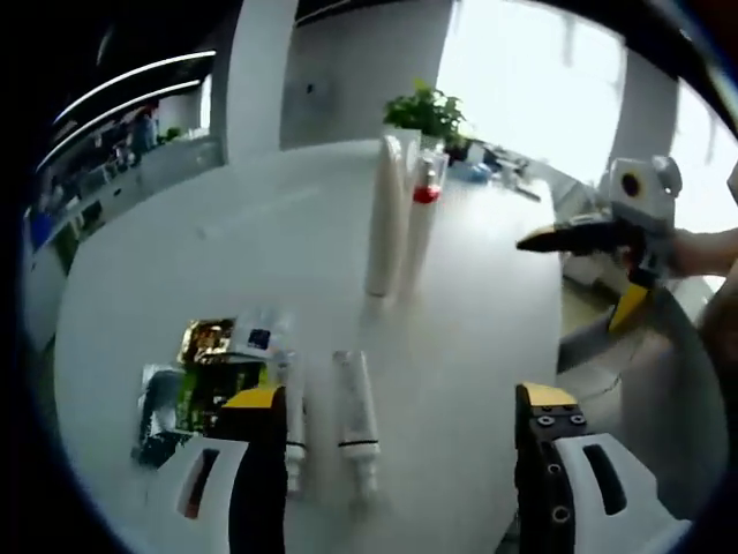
In the actual world, the spot at (299, 361) is how far from the round white table near (231, 254)? Give it in millimeters. Just the number.
244
The spot at (413, 480) to the spot at (592, 316), how far? Give it in millimeters. Just the number.
2081
Depth to the round white table near (231, 254), please. Give it in millimeters. Just the number.
315
What's the z-distance of the spot at (413, 480) from the camera? Give it in millimeters. Just the number.
140
What's the 3D distance the spot at (311, 236) to the spot at (541, 176)? Give it in millimeters. Just the number.
2205
